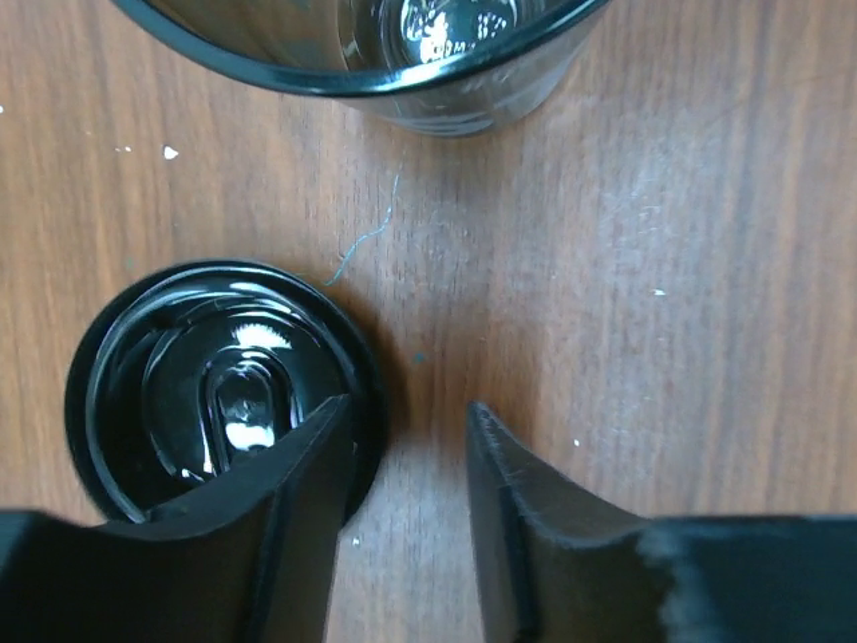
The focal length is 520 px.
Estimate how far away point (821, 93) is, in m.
0.131
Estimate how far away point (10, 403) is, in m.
0.184
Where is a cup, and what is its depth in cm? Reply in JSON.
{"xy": [352, 40], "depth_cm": 14.8}
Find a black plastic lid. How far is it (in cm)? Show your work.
Position in the image: (206, 362)
Edges: (65, 393), (381, 387)
Size in the image = sqrt((381 - 65)^2 + (393 - 387)^2) = 316 px
Actual size ≈ 9.1 cm
Distance = focal length * actual size / size in the image = 520 * 9.1 / 316 = 15.0 cm
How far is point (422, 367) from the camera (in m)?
0.158
